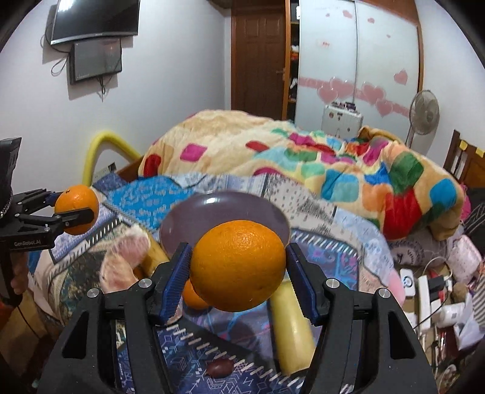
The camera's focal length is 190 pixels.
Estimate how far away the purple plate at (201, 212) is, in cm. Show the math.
Physical size ≈ 19.9 cm
Opposite edges: (160, 227), (284, 215)
Size in pixels = √((284 - 160)² + (227 - 215)²) = 125 px
Distance = focal length × physical size / size in pixels = 190 × 19.9 / 125 = 30.2 cm
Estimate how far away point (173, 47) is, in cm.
131.8
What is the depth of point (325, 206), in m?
0.45
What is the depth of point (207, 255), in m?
0.10
